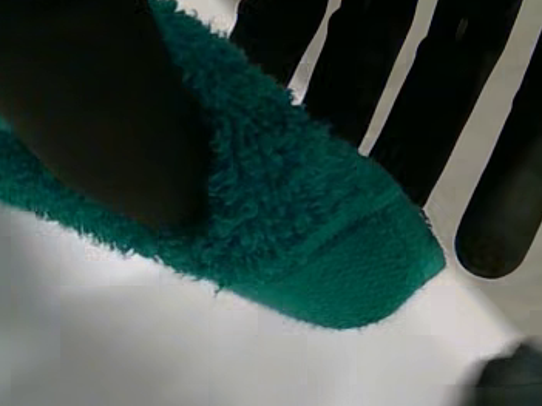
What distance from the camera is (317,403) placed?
287 millimetres

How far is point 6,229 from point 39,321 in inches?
1.51

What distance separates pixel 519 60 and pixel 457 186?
0.417 ft

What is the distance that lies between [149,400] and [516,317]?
46.5 cm

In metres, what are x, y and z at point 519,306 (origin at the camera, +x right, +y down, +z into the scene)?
(0.244, 0.101, 0.580)

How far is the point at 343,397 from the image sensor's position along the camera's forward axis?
0.306 metres

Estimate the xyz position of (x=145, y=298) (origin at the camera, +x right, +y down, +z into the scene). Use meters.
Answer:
(-0.051, 0.040, 0.251)

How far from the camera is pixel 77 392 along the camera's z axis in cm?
20.2

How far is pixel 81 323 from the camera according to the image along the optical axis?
22.2cm

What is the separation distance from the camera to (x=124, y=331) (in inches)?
9.17

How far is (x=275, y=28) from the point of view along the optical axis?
0.136 m

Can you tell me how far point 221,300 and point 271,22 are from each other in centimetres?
17.4

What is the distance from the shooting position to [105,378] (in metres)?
0.213

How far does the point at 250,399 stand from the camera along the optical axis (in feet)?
0.845

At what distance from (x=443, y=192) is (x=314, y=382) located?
356 millimetres

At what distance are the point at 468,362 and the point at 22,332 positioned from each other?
1.146ft

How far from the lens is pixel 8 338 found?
7.84 inches

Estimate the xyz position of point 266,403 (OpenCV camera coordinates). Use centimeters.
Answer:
(-0.2, 8.8, 26.2)
